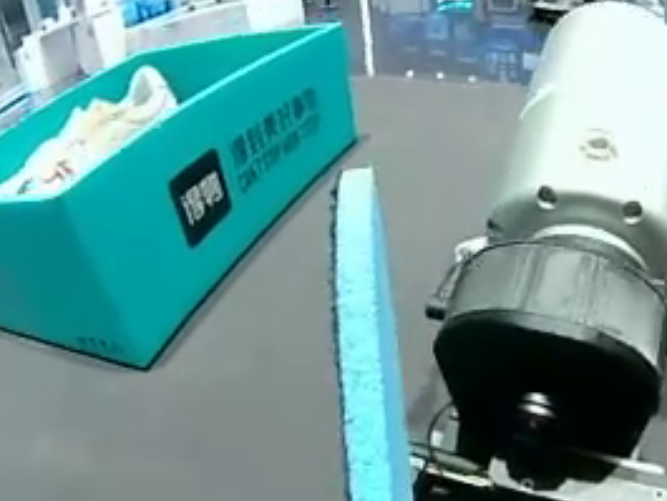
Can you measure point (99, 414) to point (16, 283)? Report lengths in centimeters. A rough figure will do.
12 cm.
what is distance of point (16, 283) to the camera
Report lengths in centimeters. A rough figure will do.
35 cm.
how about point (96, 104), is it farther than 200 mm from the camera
Yes.
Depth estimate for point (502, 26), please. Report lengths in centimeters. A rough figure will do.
463 cm.
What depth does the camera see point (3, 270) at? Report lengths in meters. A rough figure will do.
0.35 m.
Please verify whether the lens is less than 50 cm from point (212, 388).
Yes.
